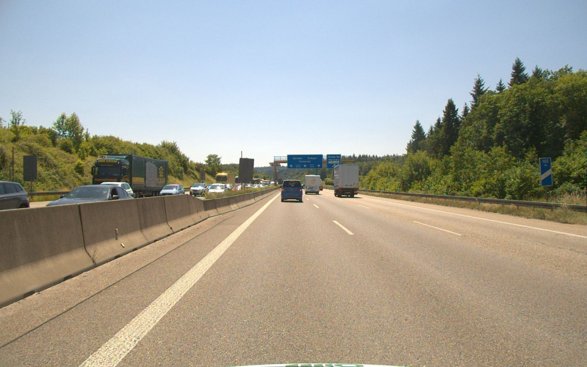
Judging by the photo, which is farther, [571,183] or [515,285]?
[571,183]

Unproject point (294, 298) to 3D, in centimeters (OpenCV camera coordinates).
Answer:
(-5, 153, 670)

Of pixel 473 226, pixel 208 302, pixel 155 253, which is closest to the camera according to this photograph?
pixel 208 302

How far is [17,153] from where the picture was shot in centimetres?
5295

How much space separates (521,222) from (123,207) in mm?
17053

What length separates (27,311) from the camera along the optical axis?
602 cm

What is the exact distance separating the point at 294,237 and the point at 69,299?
8.32 m

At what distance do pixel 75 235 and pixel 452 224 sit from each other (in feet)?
50.2

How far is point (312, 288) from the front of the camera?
7301 mm

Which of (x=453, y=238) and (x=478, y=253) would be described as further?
(x=453, y=238)

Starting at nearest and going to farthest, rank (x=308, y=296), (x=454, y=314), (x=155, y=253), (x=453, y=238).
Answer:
(x=454, y=314) → (x=308, y=296) → (x=155, y=253) → (x=453, y=238)

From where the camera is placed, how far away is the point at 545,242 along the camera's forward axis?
1395 cm

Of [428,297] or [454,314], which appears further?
[428,297]

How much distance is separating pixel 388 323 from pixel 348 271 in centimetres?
327

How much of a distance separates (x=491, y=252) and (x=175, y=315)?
8411 millimetres

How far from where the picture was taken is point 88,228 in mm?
9323

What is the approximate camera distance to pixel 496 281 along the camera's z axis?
8.06m

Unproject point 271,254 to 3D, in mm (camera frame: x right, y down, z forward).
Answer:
(-598, 1570, 10937)

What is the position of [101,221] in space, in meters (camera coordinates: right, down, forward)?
(-3.98, 0.79, 9.98)

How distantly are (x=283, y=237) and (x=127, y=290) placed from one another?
7.58 metres

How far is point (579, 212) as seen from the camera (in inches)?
868

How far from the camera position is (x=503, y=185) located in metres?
41.6

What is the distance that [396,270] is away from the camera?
29.7 ft
